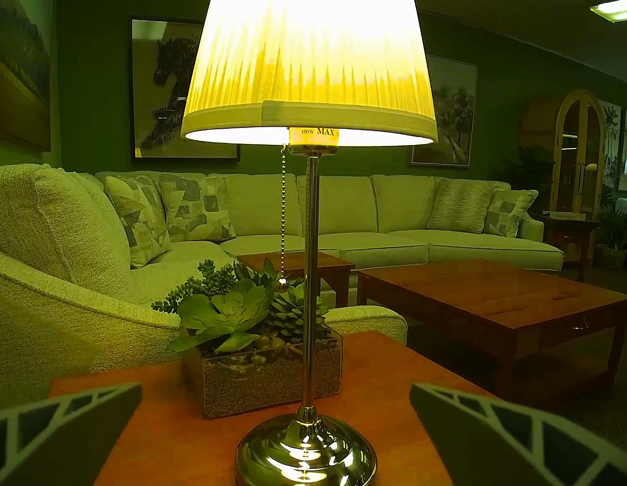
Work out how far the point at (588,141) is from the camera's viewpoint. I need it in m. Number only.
4.64
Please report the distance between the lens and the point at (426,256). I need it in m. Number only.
2.76
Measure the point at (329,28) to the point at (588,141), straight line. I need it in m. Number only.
5.51
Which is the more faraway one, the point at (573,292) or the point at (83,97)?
point at (83,97)
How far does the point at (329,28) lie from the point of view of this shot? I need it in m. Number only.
0.27
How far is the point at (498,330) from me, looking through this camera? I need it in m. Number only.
1.40
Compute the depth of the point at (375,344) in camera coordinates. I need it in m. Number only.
0.76
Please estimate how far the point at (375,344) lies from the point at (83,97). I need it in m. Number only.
2.73
